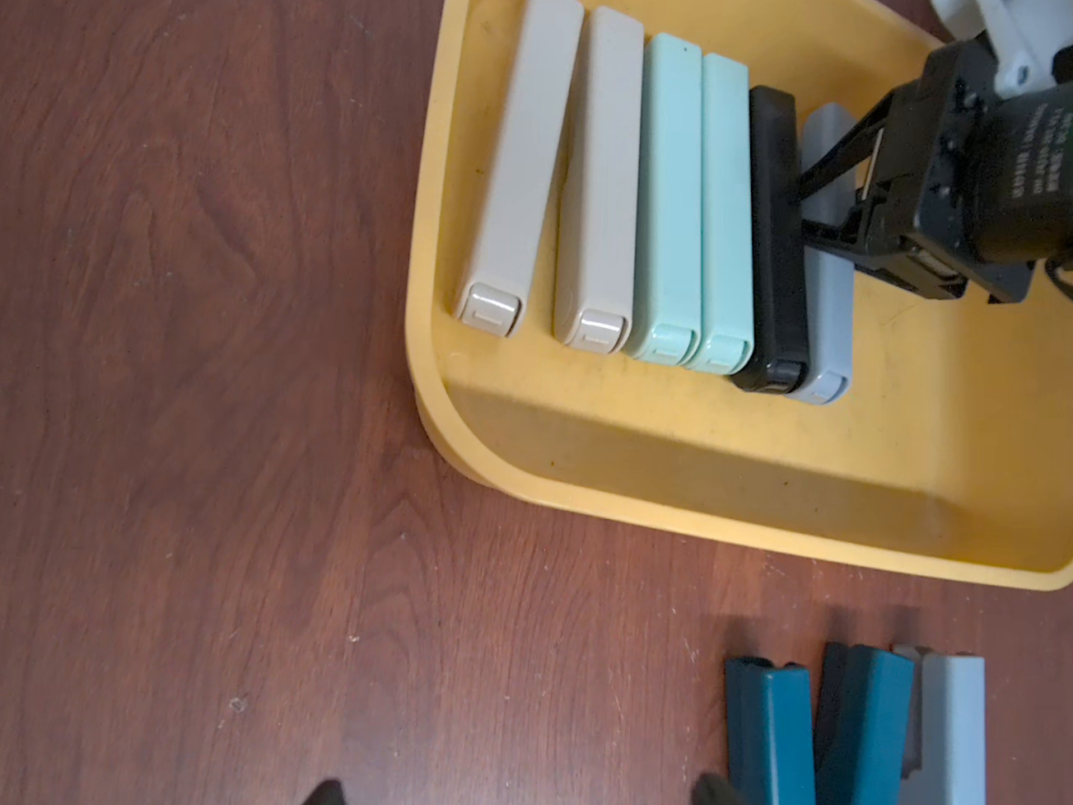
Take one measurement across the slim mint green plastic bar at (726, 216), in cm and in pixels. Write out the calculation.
Actual span ≈ 14.5 cm
Edges: (718, 373), (735, 62)
Span in the image = √((735 - 718)² + (373 - 62)²) = 311 px
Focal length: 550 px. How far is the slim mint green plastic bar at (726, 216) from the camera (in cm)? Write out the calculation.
Depth = focal length · actual span / span in the image = 550 · 14.5 / 311 = 25.6 cm
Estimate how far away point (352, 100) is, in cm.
24.1
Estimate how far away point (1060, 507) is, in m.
0.285
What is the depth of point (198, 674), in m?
0.198
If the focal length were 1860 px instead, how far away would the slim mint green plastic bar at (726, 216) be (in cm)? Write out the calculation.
Depth = focal length · actual span / span in the image = 1860 · 14.5 / 311 = 86.7 cm
